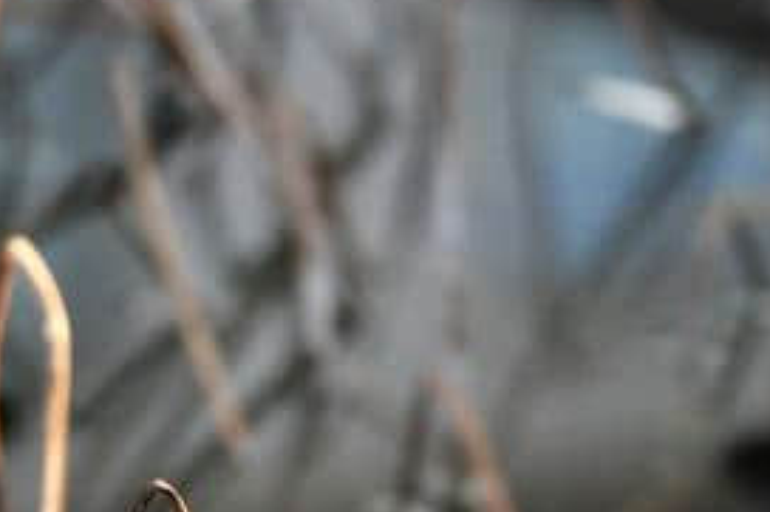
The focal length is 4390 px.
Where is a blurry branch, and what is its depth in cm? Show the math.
Pixel: (176, 264)
Opposite edges: (114, 63), (236, 456)
Span in the image = sqrt((236 - 114)^2 + (456 - 63)^2) = 412 px
Physical span: about 31.3 cm
Distance from the camera = focal length * physical span / span in the image = 4390 * 31.3 / 412 = 333.5 cm
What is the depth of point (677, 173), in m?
3.774
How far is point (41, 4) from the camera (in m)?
3.678
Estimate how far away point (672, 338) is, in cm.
346.9
